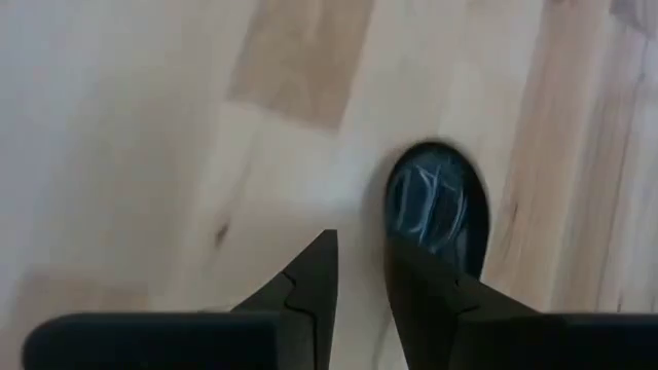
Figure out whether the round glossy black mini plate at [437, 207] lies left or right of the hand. right
